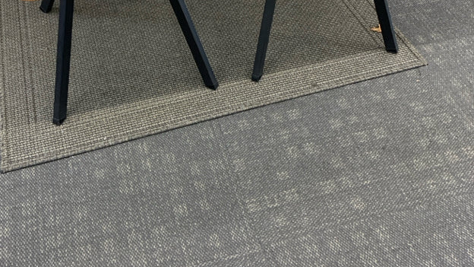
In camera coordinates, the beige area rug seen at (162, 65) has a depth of 1.71 m.
